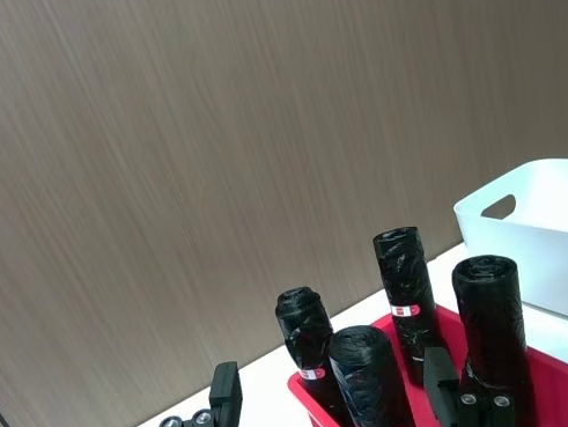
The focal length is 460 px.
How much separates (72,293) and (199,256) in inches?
5.60

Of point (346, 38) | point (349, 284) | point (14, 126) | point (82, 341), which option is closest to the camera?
point (14, 126)

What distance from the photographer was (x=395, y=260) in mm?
422

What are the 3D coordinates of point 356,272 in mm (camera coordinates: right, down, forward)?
(106, 85, 654)

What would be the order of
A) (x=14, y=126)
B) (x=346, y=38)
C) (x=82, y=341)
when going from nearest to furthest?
1. (x=14, y=126)
2. (x=82, y=341)
3. (x=346, y=38)

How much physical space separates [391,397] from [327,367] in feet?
0.338

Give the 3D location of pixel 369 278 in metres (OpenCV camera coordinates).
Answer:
(0.127, 0.096, 0.665)

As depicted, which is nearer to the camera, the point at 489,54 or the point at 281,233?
the point at 281,233

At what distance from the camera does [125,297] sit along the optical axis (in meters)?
0.531

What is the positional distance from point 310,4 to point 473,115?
12.24 inches

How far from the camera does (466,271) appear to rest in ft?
1.101

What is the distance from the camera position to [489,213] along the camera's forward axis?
0.725 m

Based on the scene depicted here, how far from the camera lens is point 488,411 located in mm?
148

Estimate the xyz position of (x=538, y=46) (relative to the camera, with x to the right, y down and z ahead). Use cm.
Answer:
(41.8, -27.4, 72.1)

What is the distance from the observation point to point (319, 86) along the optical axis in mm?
583

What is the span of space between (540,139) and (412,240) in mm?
487

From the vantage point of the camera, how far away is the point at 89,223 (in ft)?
1.656

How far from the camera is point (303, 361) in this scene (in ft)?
1.275

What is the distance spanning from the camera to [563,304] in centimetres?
47.6

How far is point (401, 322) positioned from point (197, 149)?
0.976 feet

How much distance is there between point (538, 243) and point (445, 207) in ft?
0.779

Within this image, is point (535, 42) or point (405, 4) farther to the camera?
point (535, 42)

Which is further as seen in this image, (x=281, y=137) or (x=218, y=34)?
(x=281, y=137)
